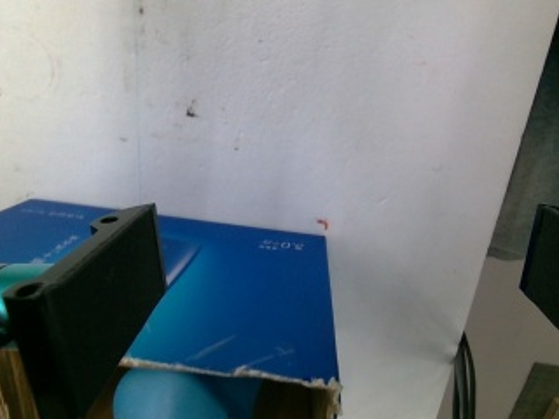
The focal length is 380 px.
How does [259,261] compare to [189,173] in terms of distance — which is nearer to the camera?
[259,261]

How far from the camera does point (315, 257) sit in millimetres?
280

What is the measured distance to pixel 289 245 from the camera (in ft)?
0.963

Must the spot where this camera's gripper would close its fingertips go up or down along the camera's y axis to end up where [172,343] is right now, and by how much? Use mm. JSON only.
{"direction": "down", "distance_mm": 55}

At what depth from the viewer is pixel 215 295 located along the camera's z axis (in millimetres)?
221

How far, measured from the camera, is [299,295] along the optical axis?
0.229 meters

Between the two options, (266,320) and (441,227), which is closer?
(266,320)

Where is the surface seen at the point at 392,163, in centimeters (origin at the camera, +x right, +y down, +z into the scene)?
(8.9, -3.7, 29.5)

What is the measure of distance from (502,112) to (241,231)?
0.222 meters

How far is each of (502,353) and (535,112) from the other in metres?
1.203

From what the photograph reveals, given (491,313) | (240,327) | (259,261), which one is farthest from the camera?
(491,313)

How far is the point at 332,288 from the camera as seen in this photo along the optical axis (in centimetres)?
33.4

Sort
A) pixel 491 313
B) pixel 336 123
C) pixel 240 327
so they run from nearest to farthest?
pixel 240 327
pixel 336 123
pixel 491 313

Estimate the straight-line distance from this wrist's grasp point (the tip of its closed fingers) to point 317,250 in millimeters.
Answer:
180

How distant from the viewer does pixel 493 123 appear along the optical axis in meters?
0.279

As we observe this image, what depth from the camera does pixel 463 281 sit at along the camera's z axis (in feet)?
1.065

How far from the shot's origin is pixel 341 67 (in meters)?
0.274

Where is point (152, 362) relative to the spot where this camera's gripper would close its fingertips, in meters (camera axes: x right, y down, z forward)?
(-0.073, 0.059, 0.057)

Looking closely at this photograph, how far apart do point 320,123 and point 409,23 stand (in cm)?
9.4

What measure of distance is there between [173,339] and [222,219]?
0.146 metres

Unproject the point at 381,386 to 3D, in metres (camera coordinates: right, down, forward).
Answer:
(0.101, 0.175, 0.366)

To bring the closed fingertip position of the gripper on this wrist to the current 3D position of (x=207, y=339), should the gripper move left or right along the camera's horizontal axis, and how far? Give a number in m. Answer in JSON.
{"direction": "left", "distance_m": 0.053}

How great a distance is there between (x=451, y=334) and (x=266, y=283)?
21.2 cm

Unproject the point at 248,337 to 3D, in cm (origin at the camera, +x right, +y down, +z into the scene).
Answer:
(-1.5, 6.3, 18.9)

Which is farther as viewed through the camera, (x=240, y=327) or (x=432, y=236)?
(x=432, y=236)

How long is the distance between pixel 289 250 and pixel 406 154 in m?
0.118

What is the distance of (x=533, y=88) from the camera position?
0.269 meters
